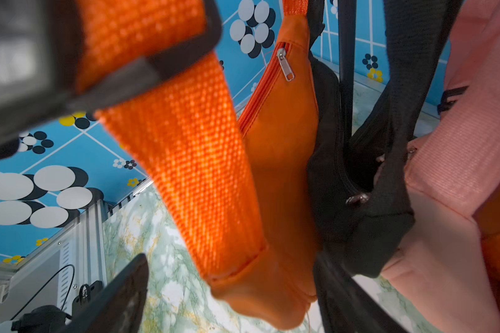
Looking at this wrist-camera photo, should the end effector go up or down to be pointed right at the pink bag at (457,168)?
Up

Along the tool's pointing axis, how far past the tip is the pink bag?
44mm

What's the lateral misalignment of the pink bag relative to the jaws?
Right 137mm

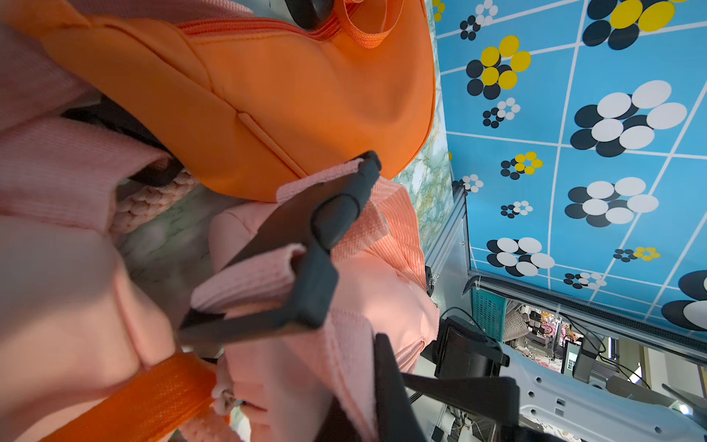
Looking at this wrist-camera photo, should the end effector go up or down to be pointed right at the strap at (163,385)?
Down

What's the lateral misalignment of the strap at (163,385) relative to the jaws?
Left 85mm

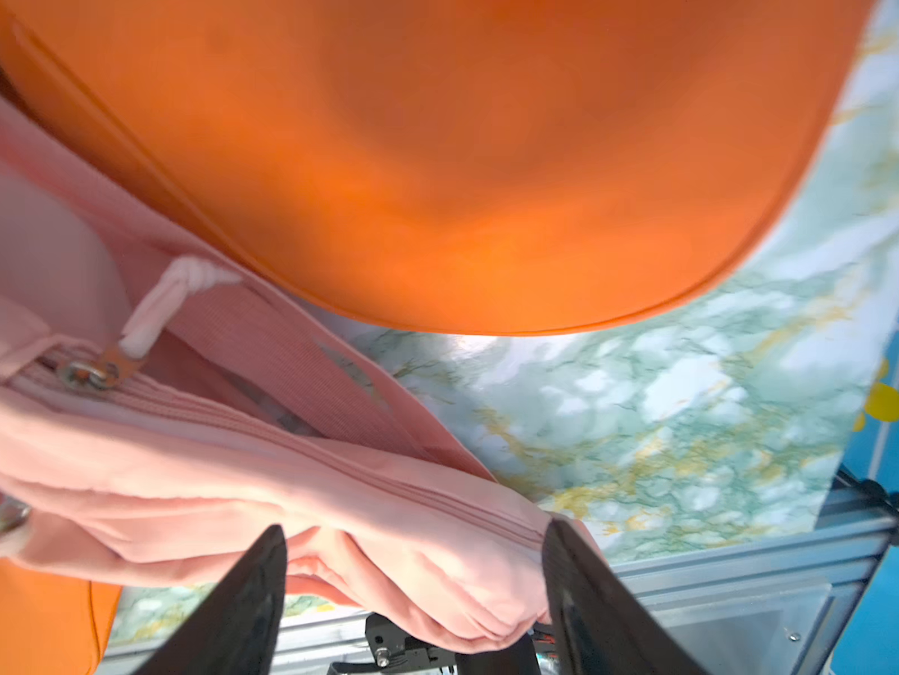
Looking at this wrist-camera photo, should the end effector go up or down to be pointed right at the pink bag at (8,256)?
Up

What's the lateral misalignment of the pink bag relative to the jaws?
Left 111mm

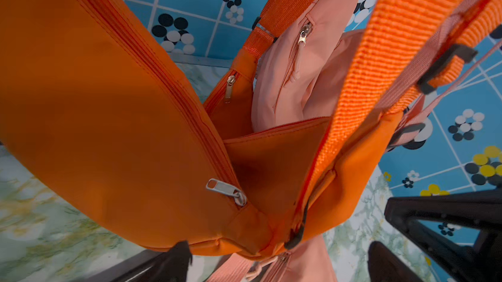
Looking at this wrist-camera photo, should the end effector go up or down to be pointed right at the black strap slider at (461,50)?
Up

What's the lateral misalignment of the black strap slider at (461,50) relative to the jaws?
Right 78mm

